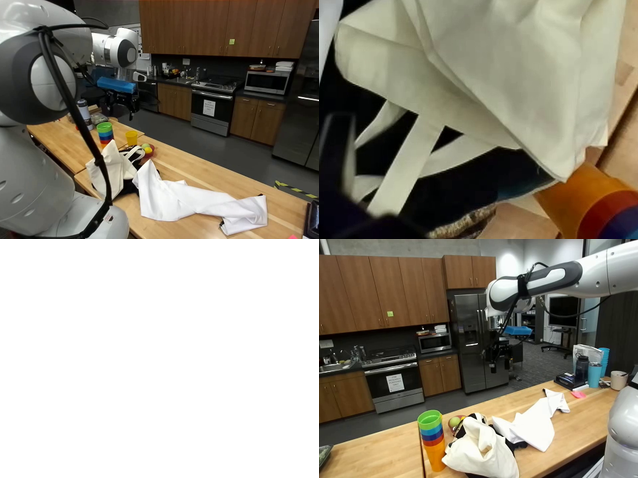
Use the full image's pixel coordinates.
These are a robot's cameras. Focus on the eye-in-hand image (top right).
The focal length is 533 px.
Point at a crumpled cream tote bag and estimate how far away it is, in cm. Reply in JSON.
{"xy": [506, 0], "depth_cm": 36.9}
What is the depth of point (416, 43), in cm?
43.6
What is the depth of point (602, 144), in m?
0.45
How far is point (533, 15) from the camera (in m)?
0.35
